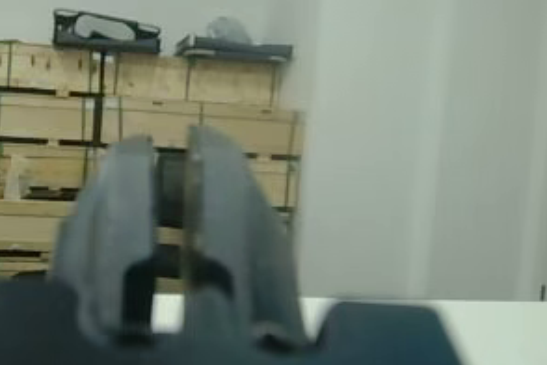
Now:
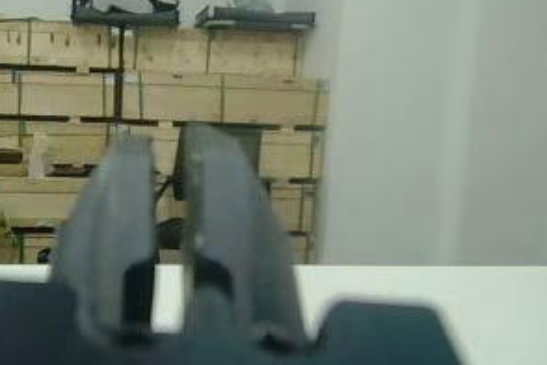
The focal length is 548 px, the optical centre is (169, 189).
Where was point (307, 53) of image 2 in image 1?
[284, 84]
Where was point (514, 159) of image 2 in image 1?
[482, 193]
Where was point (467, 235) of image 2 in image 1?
[438, 267]
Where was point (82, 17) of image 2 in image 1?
[64, 42]
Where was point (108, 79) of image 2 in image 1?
[88, 103]
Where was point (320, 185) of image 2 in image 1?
[296, 214]
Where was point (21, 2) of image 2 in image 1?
[3, 25]
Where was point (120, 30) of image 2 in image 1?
[101, 56]
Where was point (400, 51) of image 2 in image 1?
[374, 85]
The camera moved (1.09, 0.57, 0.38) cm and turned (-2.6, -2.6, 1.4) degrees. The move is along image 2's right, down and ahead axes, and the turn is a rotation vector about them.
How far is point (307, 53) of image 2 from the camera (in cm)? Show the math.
In image 1: (284, 84)
Lens distortion: small
Without the rotation = (284, 84) rotated by (2.6, 2.6, -1.4) degrees = (309, 54)
Shift in x = 309 − 307 = 2 px, too small to triangulate
Depth by eye ≈ 290.9 cm
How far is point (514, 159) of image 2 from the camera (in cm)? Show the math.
In image 1: (482, 193)
Lens distortion: small
Without the rotation = (482, 193) rotated by (2.6, 2.6, -1.4) degrees = (516, 160)
Shift in x = 516 − 514 = 2 px, too small to triangulate
Depth by eye ≈ 273.6 cm
